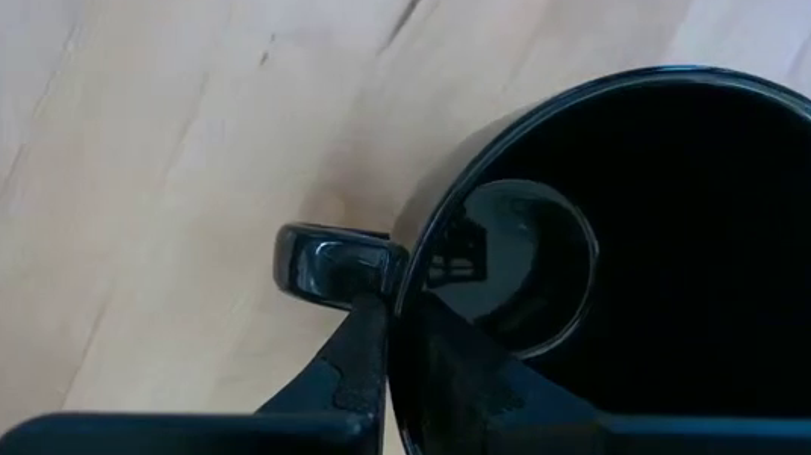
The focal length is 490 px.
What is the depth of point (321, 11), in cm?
16.7
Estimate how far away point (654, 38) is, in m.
0.178
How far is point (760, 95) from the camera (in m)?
0.093
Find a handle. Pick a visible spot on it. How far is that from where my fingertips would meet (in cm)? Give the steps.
Where the fingertips would meet: at (394, 313), depth ≈ 11.0 cm
Handle: at (332, 259), depth ≈ 11.8 cm
Ahead = object depth − fingertip depth = 11.8 − 11.0 = 0.8 cm
Right of the fingertips ≈ -1.4 cm
Down from the fingertips ≈ -1.1 cm
Straight-line distance = √(ahead² + right² + down²) = √(0.8² + (-1.4)² + (-1.1)²) = 2.0 cm
